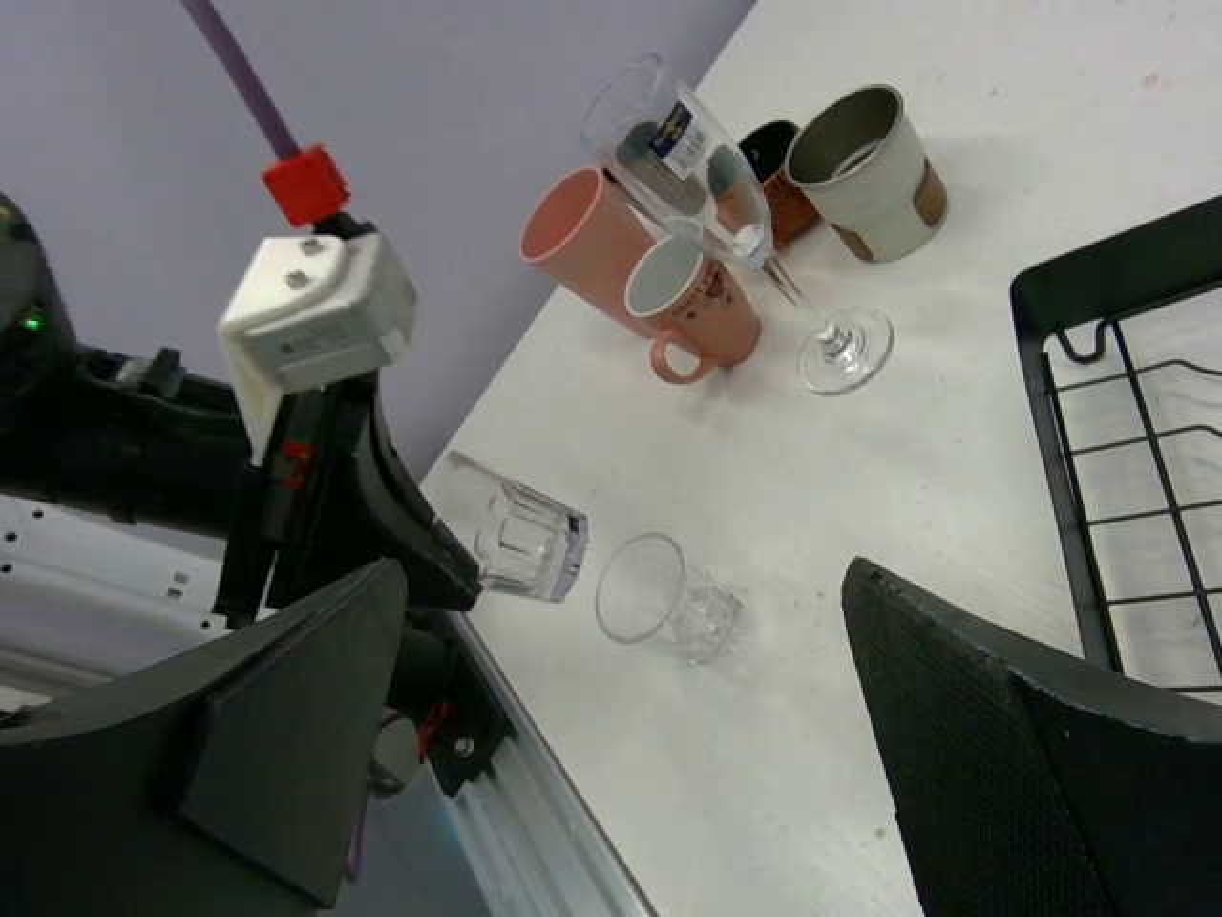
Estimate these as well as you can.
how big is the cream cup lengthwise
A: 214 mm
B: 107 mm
B
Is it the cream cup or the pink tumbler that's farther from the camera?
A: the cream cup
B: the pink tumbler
B
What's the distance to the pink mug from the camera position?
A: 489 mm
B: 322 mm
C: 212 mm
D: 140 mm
A
